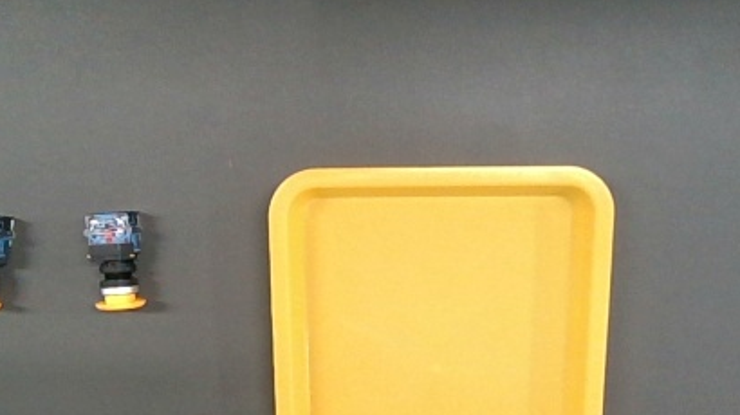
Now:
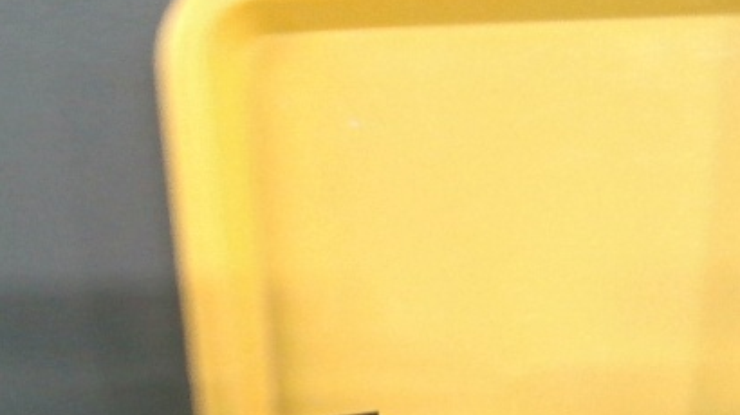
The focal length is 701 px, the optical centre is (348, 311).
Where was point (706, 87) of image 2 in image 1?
[527, 229]
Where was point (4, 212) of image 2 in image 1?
[179, 277]
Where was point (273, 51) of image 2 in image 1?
[319, 206]
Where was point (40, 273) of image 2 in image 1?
[194, 309]
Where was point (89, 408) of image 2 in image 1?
[212, 381]
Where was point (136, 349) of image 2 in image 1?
[239, 350]
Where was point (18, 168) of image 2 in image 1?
[188, 256]
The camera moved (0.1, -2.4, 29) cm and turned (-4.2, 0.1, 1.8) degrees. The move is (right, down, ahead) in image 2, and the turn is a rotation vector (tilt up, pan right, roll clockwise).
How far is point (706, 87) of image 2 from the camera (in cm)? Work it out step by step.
Match in image 1: (527, 229)
Lens distortion: small
Corrected for the turn = (527, 229) rotated by (4.2, -0.1, -1.8) degrees = (524, 171)
Parallax in x = 524 - 706 = -182 px
Pixels from centre = 524 - 348 = 176 px
Depth = (focal length * move right - pixels from centre * move ahead) / parallax = (701 * 0.1 - 176 * 29) / (-182) = (70.1 - 5104) / (-182) = -5033.9 / (-182) = 27.7 cm
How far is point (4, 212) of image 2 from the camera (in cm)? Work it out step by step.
Match in image 1: (179, 277)
Lens distortion: small
Corrected for the turn = (179, 277) rotated by (4.2, -0.1, -1.8) degrees = (175, 231)
Parallax in x = 175 - 4 = 171 px
Pixels from centre = 175 - 348 = -173 px
Depth = (focal length * move right - pixels from centre * move ahead) / parallax = (701 * 0.1 - (-173) * 29) / 171 = (70.1 - (-5017)) / 171 = 5087.1 / 171 = 29.7 cm
